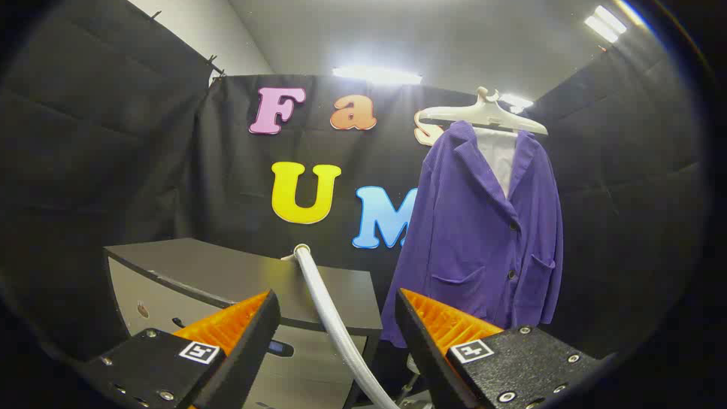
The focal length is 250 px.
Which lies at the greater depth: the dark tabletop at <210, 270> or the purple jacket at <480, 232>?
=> the purple jacket
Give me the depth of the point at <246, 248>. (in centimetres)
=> 104 cm
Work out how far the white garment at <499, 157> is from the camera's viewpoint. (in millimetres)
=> 554 mm
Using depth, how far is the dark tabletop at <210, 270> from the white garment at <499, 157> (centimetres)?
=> 73 cm
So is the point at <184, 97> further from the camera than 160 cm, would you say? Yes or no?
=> no
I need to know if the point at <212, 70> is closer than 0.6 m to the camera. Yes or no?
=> no
